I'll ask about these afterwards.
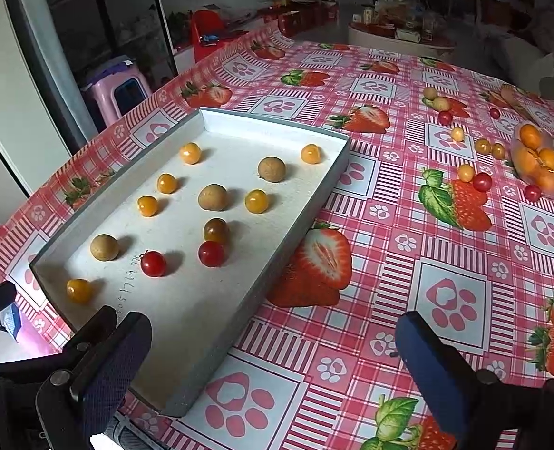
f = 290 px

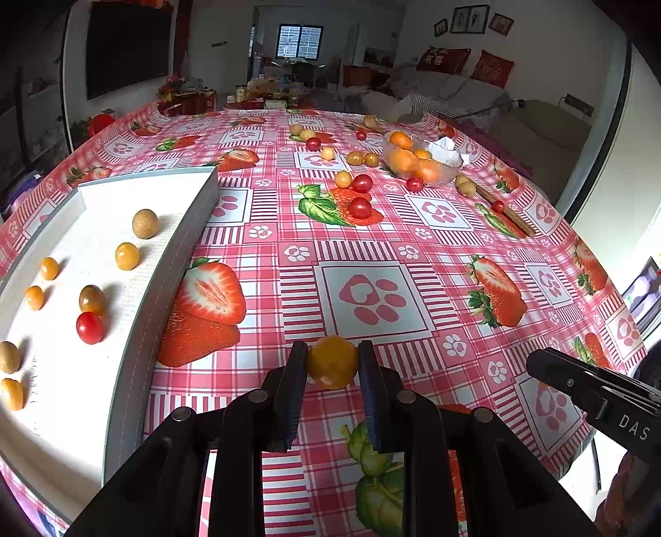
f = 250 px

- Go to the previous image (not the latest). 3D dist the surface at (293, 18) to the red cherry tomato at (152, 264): 337.5 centimeters.
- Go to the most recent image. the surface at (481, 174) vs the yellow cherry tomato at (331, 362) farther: The surface at (481, 174).
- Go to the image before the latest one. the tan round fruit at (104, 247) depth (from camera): 23.1 centimeters.
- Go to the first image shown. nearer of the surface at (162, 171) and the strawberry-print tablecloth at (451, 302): The strawberry-print tablecloth at (451, 302).
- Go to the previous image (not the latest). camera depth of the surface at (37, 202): 24.4 centimeters.
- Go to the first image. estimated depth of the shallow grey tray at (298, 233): 23.2 centimeters.
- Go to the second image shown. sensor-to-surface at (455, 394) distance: 13.6 centimeters.
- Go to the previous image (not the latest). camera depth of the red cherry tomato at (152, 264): 22.0 centimeters.
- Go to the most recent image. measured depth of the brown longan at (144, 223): 16.3 centimeters.
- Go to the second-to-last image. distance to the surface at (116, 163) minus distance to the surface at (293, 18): -232.3 centimeters.
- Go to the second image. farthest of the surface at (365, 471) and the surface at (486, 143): The surface at (486, 143).
